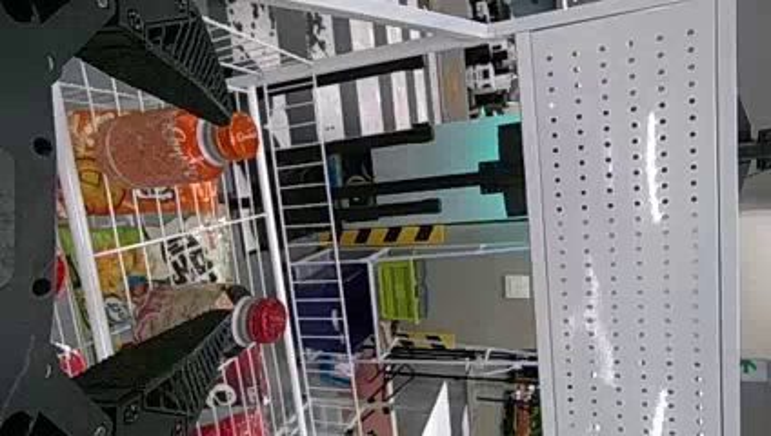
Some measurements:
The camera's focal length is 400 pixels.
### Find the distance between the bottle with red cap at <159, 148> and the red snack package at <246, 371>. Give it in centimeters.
The distance is about 41.7 cm.

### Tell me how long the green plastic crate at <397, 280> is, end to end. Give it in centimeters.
Best guess, 28.7 cm.

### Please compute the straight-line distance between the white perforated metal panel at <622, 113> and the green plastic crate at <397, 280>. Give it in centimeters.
About 163.6 cm, straight-line.

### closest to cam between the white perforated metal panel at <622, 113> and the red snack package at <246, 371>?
Going with the white perforated metal panel.

